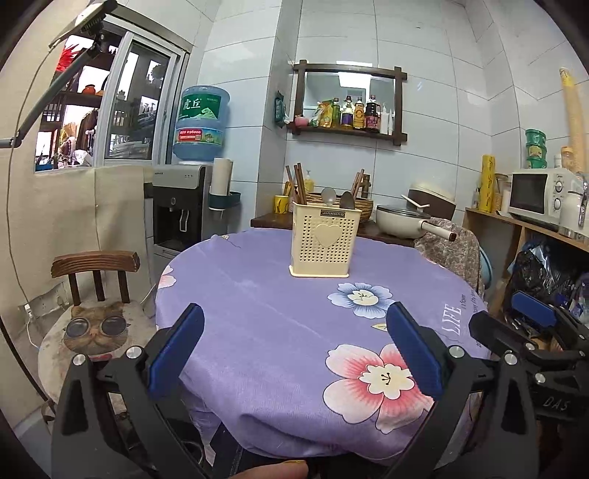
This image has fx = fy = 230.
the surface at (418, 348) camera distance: 3 in
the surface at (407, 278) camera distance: 20 in
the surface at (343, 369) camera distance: 9 in
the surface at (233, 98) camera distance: 42 in
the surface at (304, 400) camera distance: 7 in
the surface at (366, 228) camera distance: 44 in
